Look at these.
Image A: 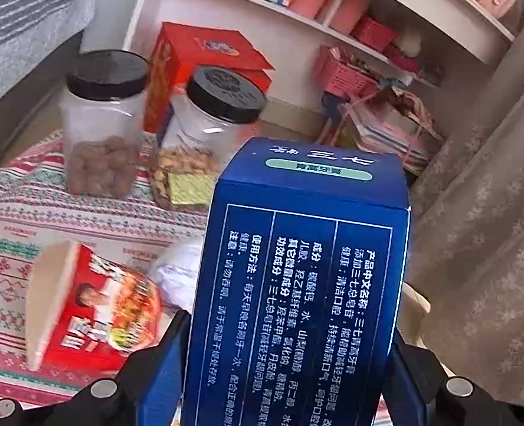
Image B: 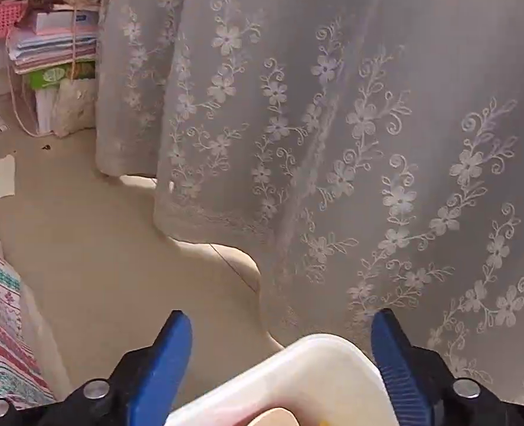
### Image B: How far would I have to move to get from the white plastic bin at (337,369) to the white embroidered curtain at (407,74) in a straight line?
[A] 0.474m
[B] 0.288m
[B] 0.288m

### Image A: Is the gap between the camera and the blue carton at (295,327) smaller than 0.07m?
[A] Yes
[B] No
[B] No

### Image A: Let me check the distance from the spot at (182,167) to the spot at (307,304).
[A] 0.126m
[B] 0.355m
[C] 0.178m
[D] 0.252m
[B] 0.355m

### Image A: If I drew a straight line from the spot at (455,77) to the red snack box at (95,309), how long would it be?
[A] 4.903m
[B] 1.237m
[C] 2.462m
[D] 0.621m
[B] 1.237m

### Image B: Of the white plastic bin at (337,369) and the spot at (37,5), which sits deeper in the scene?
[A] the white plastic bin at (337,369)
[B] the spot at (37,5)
[B] the spot at (37,5)

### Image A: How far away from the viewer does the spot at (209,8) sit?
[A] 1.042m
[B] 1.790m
[A] 1.042m

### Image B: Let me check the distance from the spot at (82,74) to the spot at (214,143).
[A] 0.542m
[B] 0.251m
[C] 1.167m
[A] 0.542m

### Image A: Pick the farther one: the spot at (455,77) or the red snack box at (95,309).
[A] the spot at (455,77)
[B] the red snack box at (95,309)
[A] the spot at (455,77)

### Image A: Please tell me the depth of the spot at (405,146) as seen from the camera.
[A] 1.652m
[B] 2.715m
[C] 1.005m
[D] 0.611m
[C] 1.005m

